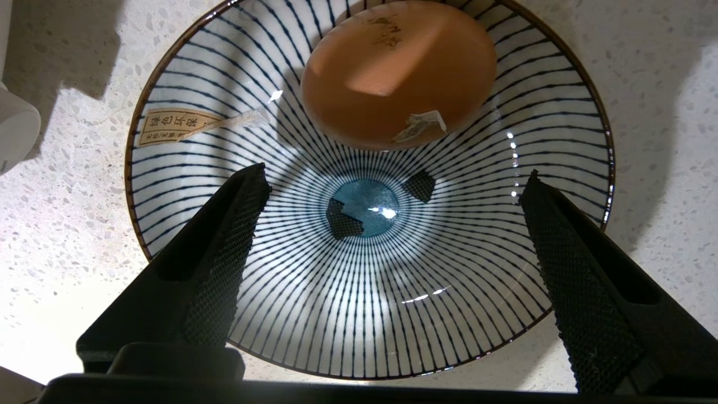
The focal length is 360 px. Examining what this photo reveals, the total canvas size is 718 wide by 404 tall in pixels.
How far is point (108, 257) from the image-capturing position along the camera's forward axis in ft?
0.626

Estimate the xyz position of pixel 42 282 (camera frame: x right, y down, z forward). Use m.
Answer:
(-0.176, 0.046, 0.201)

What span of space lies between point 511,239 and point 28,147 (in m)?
0.190

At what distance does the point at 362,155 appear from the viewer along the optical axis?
15.2cm

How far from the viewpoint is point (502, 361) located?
0.746 feet

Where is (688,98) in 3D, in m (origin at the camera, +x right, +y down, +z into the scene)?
(0.132, -0.041, 0.144)

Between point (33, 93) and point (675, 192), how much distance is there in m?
0.281

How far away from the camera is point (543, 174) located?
0.147m

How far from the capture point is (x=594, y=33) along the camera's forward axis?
13.3 cm

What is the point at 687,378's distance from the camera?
6.1 cm

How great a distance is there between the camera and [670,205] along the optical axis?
16.9cm

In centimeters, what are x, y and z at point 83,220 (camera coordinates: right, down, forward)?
(-13.6, 1.0, 17.9)

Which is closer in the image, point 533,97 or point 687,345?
point 687,345

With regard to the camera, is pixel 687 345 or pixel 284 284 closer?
pixel 687 345

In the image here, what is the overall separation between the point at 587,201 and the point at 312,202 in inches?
4.40

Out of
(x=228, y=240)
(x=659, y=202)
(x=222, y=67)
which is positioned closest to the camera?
(x=228, y=240)

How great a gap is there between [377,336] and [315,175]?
0.097m

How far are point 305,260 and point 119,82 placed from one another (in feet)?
0.359

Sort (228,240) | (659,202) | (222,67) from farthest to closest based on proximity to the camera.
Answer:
1. (659,202)
2. (222,67)
3. (228,240)

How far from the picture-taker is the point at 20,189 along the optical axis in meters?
0.171

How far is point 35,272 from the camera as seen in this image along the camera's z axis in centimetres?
19.7

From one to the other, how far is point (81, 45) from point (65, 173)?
0.061 m

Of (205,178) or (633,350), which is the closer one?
(633,350)
